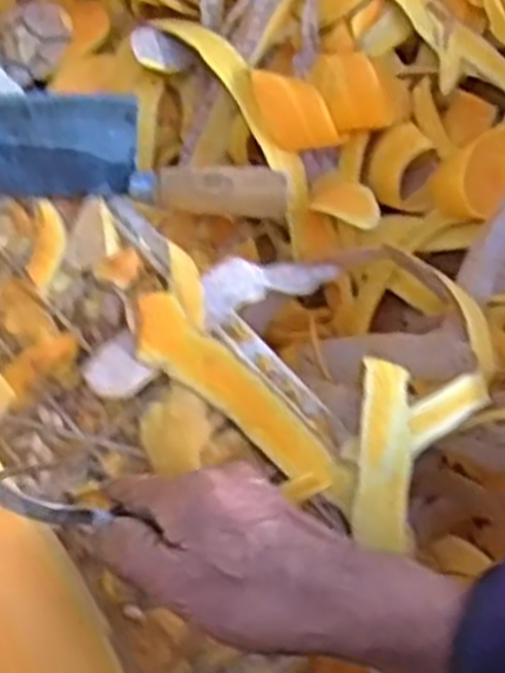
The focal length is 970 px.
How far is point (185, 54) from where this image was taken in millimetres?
791

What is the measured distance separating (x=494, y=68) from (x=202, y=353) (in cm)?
39.2

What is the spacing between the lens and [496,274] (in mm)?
786

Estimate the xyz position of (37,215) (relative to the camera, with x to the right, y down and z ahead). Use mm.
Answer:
(-142, -80, 640)

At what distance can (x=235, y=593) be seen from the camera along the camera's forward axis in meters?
0.422

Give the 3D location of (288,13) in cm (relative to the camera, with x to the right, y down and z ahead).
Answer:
(3.0, -27.0, 80.2)

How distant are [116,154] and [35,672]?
338 millimetres

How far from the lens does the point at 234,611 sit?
421 mm

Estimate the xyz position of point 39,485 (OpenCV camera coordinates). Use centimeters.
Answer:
(-12.7, 8.8, 57.6)

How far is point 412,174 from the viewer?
0.813m

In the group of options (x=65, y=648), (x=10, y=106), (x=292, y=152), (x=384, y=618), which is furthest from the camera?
(x=292, y=152)

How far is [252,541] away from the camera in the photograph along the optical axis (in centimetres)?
42.8

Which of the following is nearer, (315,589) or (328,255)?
(315,589)

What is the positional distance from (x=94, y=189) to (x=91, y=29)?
0.840 ft

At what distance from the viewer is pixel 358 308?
814 mm

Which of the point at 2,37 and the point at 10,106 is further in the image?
the point at 2,37

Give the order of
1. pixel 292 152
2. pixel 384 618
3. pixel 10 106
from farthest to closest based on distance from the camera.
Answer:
pixel 292 152 → pixel 10 106 → pixel 384 618

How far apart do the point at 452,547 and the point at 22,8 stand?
577mm

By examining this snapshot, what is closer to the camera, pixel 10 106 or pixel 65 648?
pixel 65 648

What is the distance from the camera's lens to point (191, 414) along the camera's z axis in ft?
1.940

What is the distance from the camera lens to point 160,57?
2.559ft

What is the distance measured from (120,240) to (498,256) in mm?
323

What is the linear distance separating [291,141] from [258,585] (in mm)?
436
